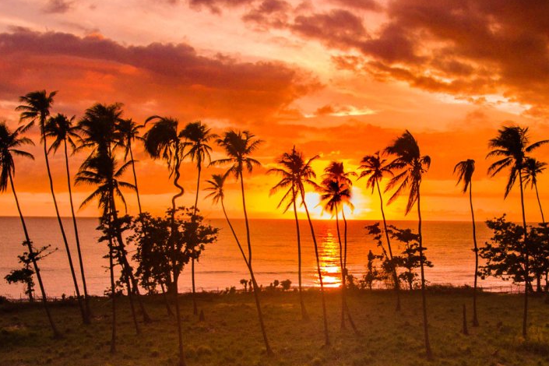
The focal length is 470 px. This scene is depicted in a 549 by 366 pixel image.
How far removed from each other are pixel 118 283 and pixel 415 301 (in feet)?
114

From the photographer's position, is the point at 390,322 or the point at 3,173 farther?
the point at 390,322

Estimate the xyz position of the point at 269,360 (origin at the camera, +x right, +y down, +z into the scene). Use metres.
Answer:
(-0.37, 12.32, 31.71)

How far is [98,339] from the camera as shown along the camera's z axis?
38452 millimetres

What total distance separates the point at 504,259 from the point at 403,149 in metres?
34.0

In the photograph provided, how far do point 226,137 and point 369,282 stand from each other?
44.2 metres

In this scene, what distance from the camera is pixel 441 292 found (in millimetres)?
63251

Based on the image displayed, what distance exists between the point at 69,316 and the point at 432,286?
4809cm

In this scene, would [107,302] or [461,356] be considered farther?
[107,302]

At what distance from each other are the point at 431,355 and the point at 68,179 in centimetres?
3253

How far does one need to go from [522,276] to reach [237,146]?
40600 mm

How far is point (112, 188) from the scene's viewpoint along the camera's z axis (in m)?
39.1

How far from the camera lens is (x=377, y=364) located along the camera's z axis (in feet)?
96.8

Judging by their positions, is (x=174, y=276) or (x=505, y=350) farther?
(x=174, y=276)

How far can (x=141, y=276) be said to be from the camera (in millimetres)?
46813

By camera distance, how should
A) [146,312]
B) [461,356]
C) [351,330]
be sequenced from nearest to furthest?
[461,356]
[351,330]
[146,312]

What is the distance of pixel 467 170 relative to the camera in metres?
33.5

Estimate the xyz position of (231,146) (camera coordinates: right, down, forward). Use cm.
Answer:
(-290, -236, 3278)

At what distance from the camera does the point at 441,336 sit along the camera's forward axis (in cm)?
3650

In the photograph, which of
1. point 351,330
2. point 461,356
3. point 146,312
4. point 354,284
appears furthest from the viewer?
point 354,284

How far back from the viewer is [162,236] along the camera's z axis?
43696 millimetres

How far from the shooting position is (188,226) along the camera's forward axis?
1998 inches

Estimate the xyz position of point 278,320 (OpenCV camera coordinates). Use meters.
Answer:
(0.41, 13.96, 46.64)
